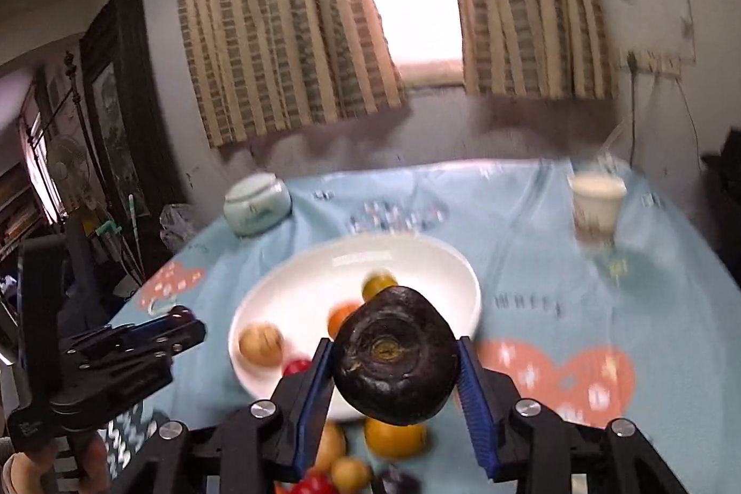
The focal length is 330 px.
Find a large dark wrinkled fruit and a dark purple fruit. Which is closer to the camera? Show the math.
Large dark wrinkled fruit: at (397, 363), depth ≈ 10.3 cm
Dark purple fruit: at (394, 487), depth ≈ 17.6 cm
Comparison: 10.3 < 17.6
Closer: large dark wrinkled fruit
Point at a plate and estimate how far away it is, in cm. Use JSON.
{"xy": [295, 297], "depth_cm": 38.4}
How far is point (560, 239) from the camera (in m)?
0.391
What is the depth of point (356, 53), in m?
0.867
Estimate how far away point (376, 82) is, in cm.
94.3
